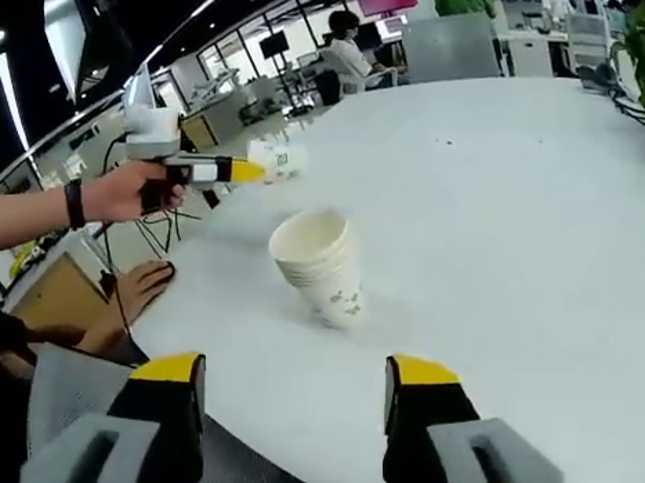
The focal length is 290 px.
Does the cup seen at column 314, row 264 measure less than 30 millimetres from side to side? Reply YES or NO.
NO

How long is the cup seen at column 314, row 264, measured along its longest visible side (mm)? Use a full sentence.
Along its longest axis, the cup seen at column 314, row 264 measures 127 millimetres.

